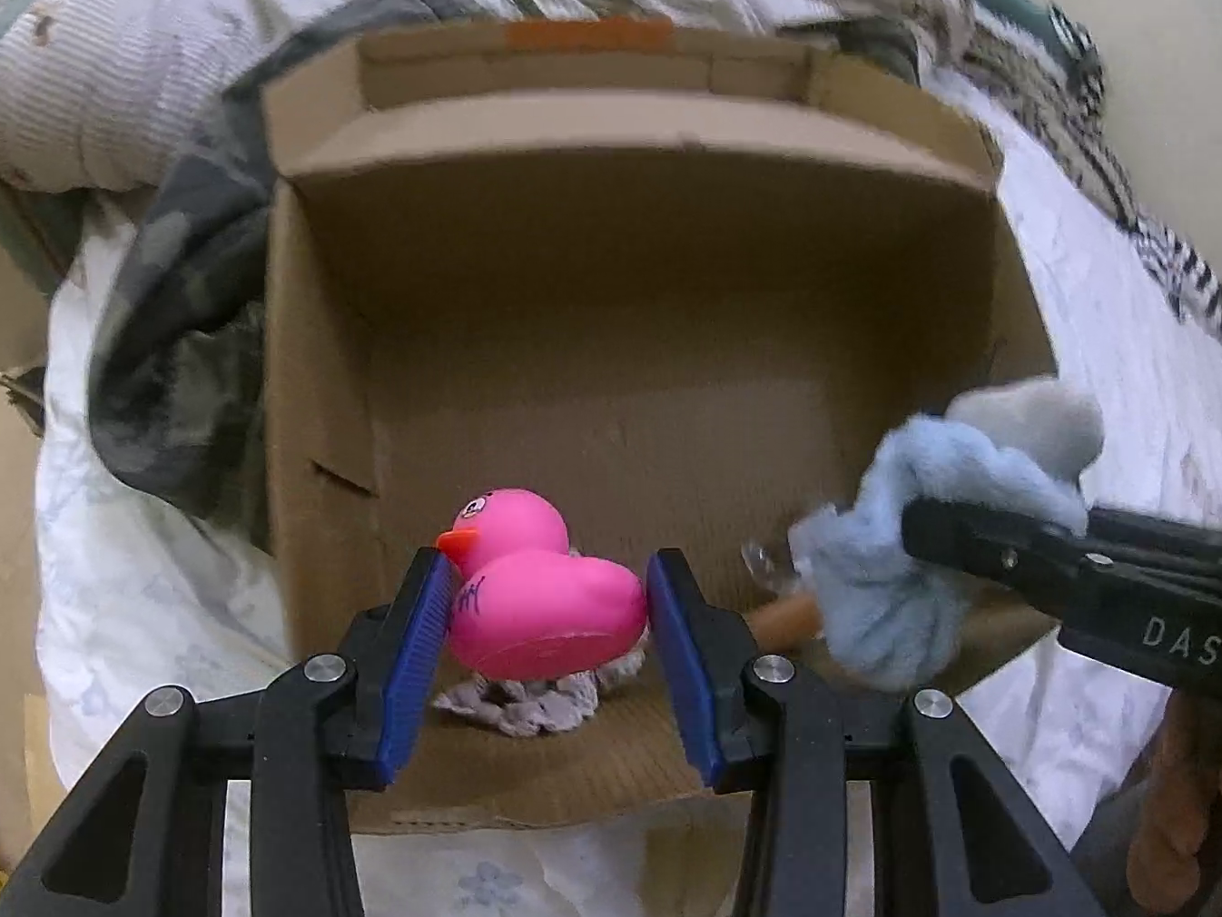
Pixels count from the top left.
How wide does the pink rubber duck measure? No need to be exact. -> Around 4cm.
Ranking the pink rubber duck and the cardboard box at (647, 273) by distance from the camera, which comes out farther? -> The cardboard box.
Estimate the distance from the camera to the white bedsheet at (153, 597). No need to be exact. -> Around 20cm.
